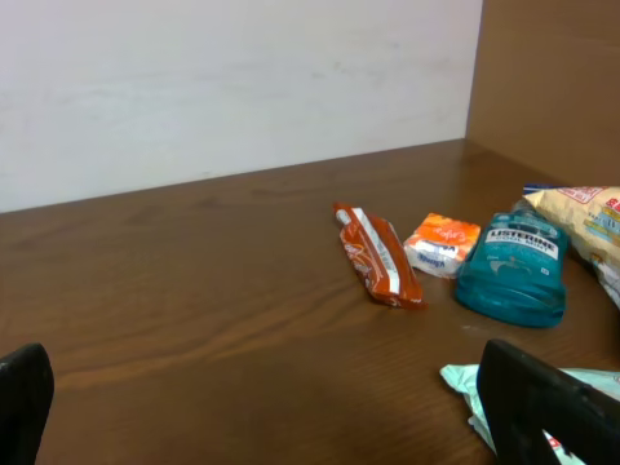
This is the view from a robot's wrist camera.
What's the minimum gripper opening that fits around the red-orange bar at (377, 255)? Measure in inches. Close to 2.0 inches.
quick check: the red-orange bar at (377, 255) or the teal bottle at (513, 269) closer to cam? That would be the teal bottle.
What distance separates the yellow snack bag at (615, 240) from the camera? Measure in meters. About 0.356 meters.
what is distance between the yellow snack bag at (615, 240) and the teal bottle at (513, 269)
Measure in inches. Best guess: 4.0 inches.
